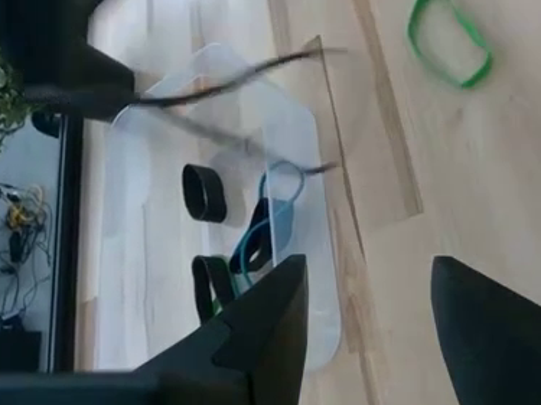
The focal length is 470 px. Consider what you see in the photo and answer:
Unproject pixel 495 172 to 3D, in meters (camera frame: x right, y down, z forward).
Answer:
(0.114, -0.015, 0.223)

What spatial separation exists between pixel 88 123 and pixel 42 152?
2778 mm

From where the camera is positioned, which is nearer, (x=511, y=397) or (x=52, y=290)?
(x=511, y=397)

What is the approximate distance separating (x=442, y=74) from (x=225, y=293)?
7.68 inches

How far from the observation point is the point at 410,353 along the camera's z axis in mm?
239

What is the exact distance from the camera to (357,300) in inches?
10.61

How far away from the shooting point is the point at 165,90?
1.560 ft

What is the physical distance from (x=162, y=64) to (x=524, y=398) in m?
0.485

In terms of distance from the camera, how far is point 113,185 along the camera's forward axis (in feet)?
1.689

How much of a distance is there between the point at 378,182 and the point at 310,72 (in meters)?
0.106

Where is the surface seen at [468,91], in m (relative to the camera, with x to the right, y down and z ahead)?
(0.108, -0.061, 0.242)

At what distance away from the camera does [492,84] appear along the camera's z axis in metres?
0.232

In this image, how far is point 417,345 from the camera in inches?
9.33

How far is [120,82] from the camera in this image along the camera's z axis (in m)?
0.514

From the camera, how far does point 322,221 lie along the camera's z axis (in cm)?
29.9

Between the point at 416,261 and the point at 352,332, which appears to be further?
the point at 352,332

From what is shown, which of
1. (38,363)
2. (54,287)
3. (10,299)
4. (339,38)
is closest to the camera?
(339,38)
